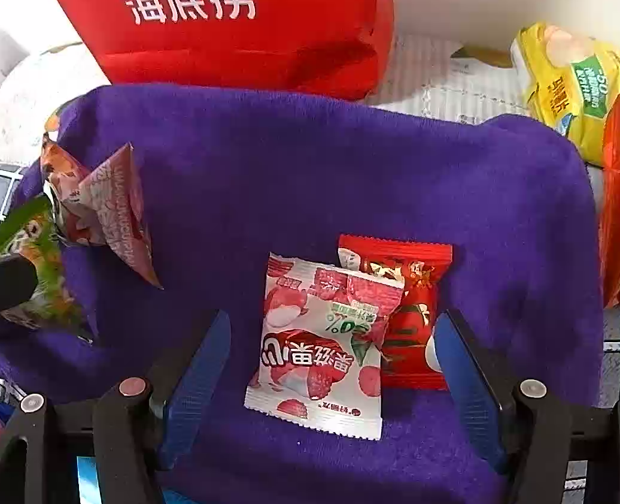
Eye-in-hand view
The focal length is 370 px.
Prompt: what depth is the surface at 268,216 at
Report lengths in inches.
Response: It's about 8.0 in away.

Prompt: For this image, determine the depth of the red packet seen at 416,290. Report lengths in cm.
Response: It's about 16.1 cm away.

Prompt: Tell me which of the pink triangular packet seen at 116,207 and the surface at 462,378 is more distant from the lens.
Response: It would be the pink triangular packet seen at 116,207.

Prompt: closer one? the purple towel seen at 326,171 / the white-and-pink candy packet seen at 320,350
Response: It looks like the white-and-pink candy packet is nearer.

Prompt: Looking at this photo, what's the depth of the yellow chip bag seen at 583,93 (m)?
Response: The depth is 0.161 m.

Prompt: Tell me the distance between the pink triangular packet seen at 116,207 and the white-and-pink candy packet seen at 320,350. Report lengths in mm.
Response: Around 118 mm.

